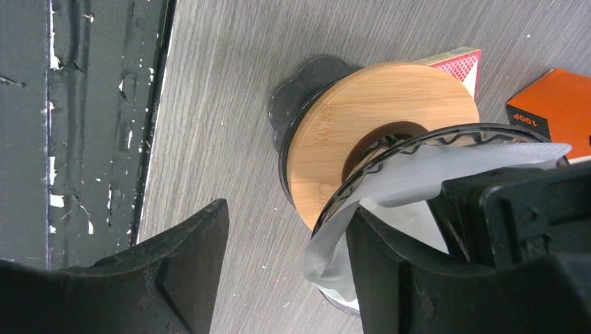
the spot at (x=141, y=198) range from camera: 25.1 centimeters
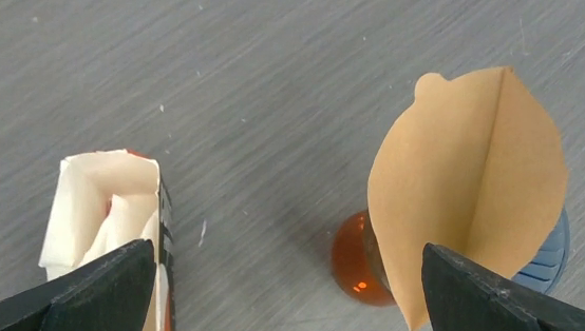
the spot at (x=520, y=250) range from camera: 19.5 centimeters
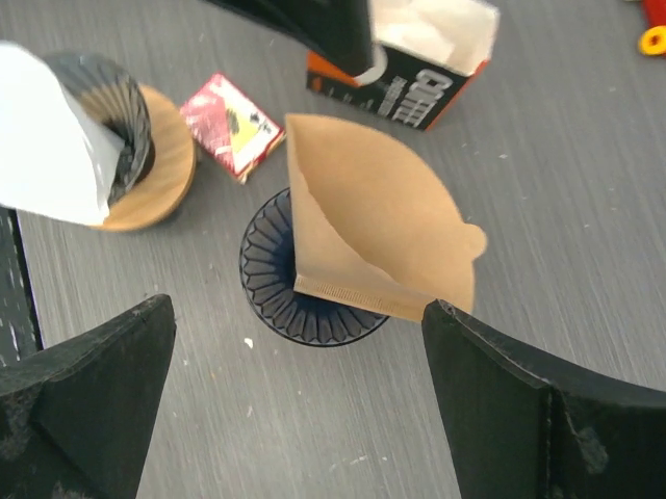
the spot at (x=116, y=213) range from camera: 33.9 centimeters
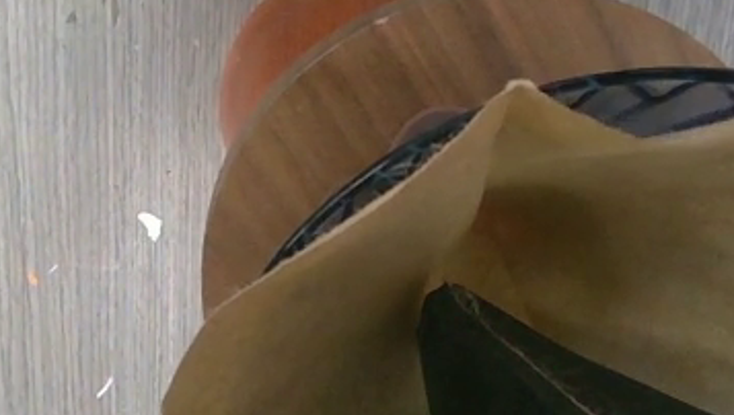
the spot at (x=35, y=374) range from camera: 30.5 centimeters
